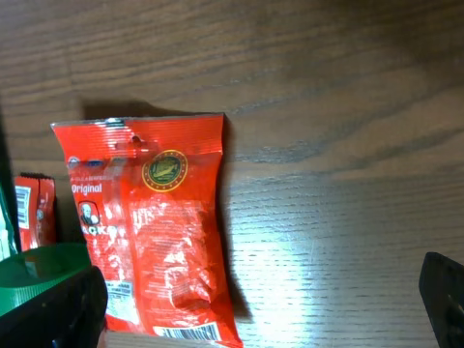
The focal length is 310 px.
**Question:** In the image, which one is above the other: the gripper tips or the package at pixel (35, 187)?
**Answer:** The package at pixel (35, 187).

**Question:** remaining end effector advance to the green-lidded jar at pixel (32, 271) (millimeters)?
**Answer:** 89 mm.

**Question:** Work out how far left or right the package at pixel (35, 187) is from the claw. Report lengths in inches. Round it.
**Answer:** 7 in to the left.

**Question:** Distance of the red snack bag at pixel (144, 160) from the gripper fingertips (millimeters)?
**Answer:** 131 mm.

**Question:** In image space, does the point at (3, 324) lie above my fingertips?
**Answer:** No.

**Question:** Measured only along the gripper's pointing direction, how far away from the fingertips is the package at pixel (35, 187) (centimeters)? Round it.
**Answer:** 14 cm.

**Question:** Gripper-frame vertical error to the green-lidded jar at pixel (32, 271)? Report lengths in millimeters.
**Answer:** 75 mm down.

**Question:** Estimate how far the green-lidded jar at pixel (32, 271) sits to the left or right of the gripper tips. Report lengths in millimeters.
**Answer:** 149 mm to the left.

